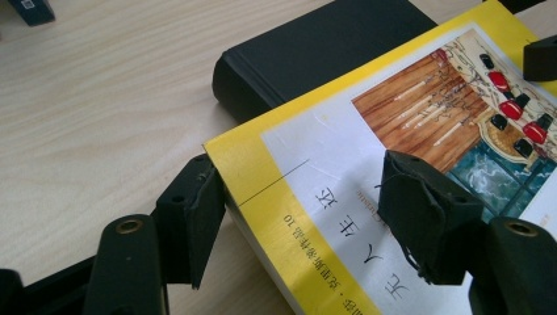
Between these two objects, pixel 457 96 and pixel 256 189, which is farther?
pixel 457 96

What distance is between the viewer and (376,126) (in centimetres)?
10.4

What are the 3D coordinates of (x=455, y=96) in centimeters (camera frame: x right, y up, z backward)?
(8.2, 2.8, -12.9)

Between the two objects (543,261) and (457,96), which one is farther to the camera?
(457,96)

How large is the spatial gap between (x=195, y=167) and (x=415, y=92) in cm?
9.7

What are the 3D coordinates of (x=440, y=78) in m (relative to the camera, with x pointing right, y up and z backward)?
(0.077, 0.037, -0.133)

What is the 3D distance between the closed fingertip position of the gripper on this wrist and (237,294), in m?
0.07

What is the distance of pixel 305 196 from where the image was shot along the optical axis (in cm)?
8.6

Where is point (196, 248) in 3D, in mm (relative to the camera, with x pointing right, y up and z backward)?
(-20, -23, -70)

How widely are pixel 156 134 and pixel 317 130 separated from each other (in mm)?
102

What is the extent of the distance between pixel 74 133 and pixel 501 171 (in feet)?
0.66

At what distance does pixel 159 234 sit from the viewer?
2.69 inches

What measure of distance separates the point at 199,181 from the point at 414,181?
2.25 inches

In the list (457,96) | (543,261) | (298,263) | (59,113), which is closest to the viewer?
(543,261)

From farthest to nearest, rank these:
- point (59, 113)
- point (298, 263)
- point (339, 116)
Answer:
point (59, 113) → point (339, 116) → point (298, 263)

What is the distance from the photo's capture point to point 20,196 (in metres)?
0.13

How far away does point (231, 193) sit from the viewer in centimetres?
8.3

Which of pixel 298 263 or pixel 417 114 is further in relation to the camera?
pixel 417 114

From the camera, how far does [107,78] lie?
17.0cm

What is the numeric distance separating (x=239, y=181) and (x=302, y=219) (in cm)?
2.2

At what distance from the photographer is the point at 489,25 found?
16.9 cm

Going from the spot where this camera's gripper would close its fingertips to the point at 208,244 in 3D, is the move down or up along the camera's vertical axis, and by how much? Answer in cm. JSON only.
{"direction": "down", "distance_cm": 1.8}

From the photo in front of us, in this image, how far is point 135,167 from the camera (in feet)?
0.49

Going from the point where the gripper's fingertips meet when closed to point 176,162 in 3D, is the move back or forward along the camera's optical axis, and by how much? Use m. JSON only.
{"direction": "forward", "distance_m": 0.042}

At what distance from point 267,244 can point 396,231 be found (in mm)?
37

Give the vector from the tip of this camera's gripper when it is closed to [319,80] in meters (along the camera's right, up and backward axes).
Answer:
(0.012, 0.046, -0.035)

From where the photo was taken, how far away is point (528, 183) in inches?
4.29
